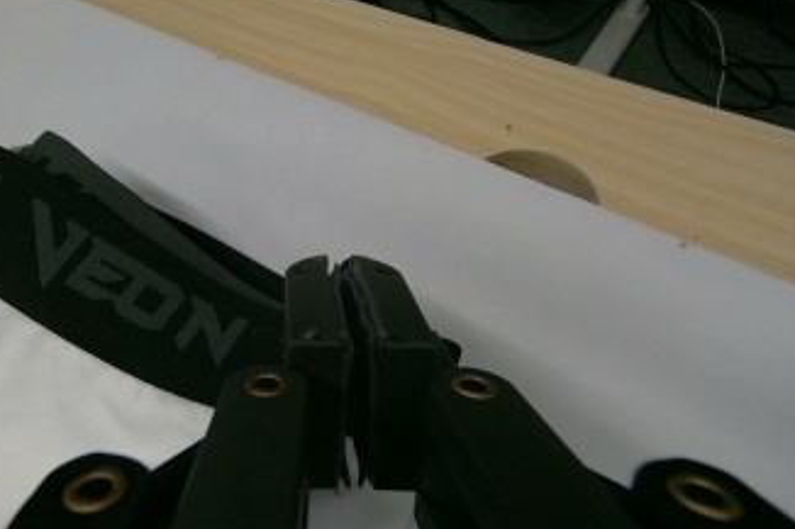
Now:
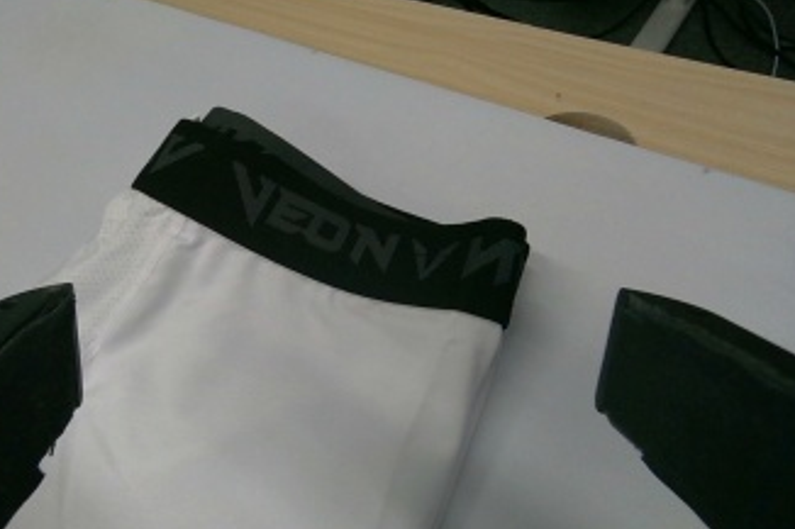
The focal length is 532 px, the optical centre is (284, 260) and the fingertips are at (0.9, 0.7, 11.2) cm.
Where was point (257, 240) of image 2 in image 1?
[46, 307]
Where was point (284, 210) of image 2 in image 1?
[93, 268]
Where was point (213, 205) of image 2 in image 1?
out of view
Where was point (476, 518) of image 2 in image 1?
out of view
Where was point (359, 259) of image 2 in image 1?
[186, 345]
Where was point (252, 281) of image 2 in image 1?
[35, 365]
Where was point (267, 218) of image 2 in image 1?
[67, 277]
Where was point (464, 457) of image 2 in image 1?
out of view
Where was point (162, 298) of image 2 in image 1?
out of view
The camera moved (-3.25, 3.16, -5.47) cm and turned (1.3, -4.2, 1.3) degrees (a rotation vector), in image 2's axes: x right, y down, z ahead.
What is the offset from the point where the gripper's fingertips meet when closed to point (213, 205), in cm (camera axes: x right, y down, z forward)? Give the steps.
In image 1: out of view, so can't triangulate
Estimated depth: about 20.4 cm
Right of the camera = (x - centre x) * depth / focal length = (213 - 284) * 20.4 / 532 = -2.7 cm
Down from the camera = (y - centre y) * depth / focal length = (205 - 260) * 20.4 / 532 = -2.1 cm
Offset = (right, down, depth) - fingertips = (-2.7, -2.1, 20.4) - (0.9, 0.7, 11.2) = (-3.6, -2.8, 9.2) cm
Between the fingers? no
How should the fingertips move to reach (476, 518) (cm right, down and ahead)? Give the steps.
In image 1: out of view, so can't triangulate
Estimated depth: about 15.5 cm
Right of the camera = (x - centre x) * depth / focal length = (476 - 284) * 15.5 / 532 = 5.6 cm
Down from the camera = (y - centre y) * depth / focal length = (518 - 260) * 15.5 / 532 = 7.5 cm
Offset = (right, down, depth) - fingertips = (5.6, 7.5, 15.5) - (0.9, 0.7, 11.2) = (4.7, 6.8, 4.3) cm
Between the fingers? no
